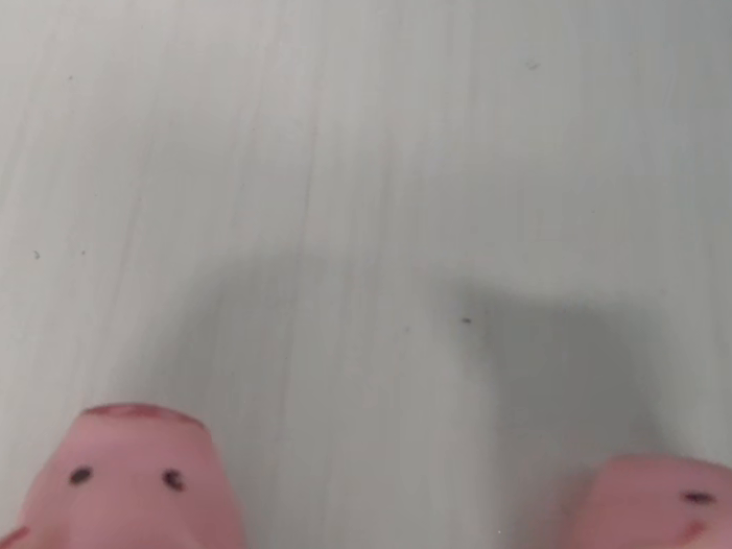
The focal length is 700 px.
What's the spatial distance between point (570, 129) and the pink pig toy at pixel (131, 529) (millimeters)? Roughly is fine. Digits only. 120
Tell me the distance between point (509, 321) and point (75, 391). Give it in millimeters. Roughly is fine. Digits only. 78
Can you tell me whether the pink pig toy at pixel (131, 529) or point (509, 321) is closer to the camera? pink pig toy at pixel (131, 529)
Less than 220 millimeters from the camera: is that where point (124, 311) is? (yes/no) yes
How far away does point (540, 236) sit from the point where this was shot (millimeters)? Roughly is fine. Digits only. 150
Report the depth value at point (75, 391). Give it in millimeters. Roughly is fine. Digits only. 110
